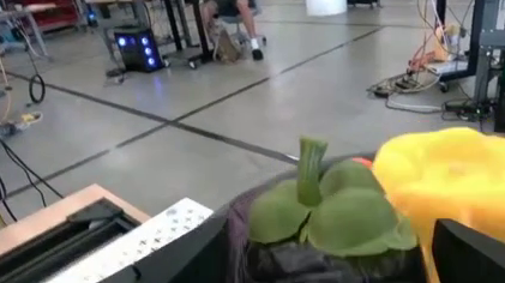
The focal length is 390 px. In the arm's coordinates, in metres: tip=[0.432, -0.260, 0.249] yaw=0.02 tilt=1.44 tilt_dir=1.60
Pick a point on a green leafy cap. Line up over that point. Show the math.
Green leafy cap: at (353, 222)
Spot straight below the gripper: (333, 234)
Error right in the image ~ 0.005 m
Error up in the image ~ -0.010 m (measured in the arm's xy plane; from this camera angle, the point appears above the landing spot)
Image right, in the arm's axes = (cos(yaw), sin(yaw)) = (cos(0.02), sin(0.02)) = (1.000, 0.020)
Image up, in the arm's axes = (-sin(yaw), cos(yaw)) = (-0.020, 1.000)
Move = error right * image right + error up * image up = 0.005 * (1.000, 0.020) + (-0.010) * (-0.020, 1.000) = (0.005, -0.010) m
Target = tip + move = (0.432, -0.260) + (0.005, -0.010) = (0.437, -0.270) m
Length of the move = sqrt(0.005**2 + (-0.010)**2) = 0.011 m
Lined up before moving (within 0.02 m)? 0.011 < 0.02, so yes
